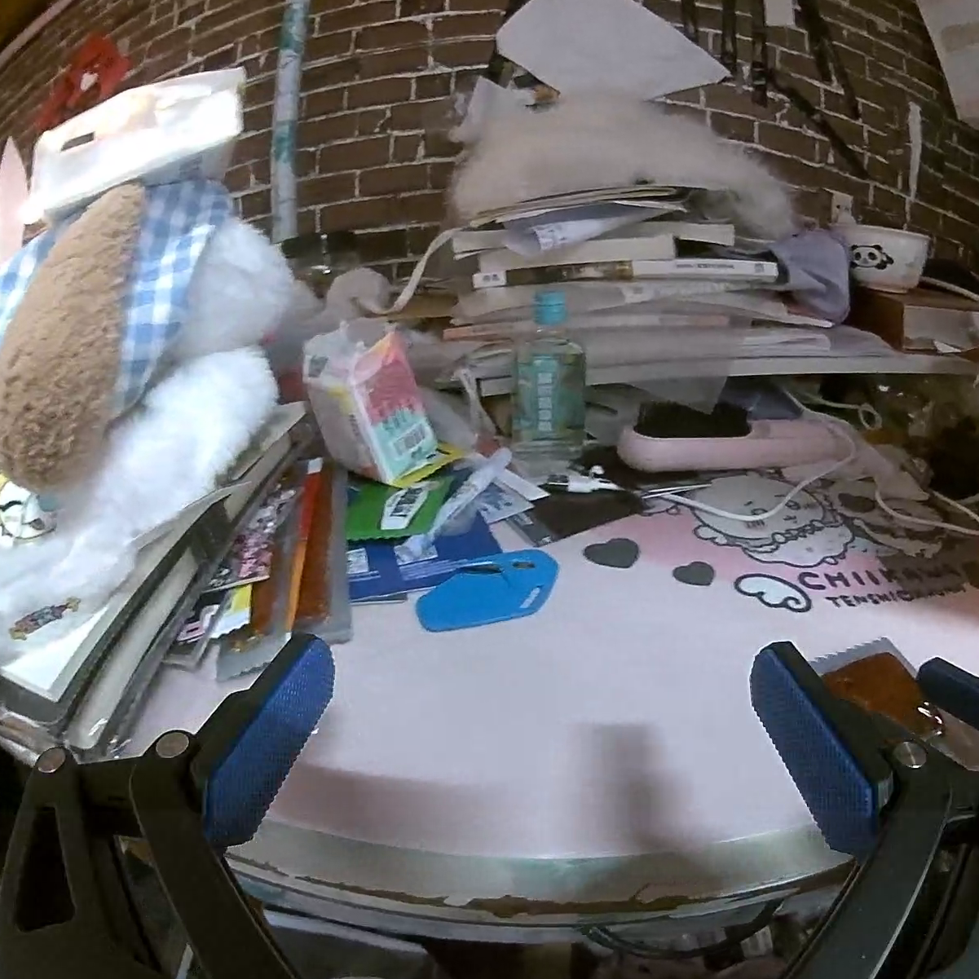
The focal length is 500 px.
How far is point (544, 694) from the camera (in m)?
0.174
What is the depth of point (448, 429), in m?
0.363
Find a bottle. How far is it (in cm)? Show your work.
Position in the image: (548, 434)
Opposite edges: (514, 384), (584, 384)
Span in the image = 584 − 514 = 70 px
Real span ≈ 4.8 cm
Distance from the camera = focal length × real span ÷ span in the image = 500 × 4.8 ÷ 70 = 34.3 cm
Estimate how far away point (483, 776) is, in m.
0.143
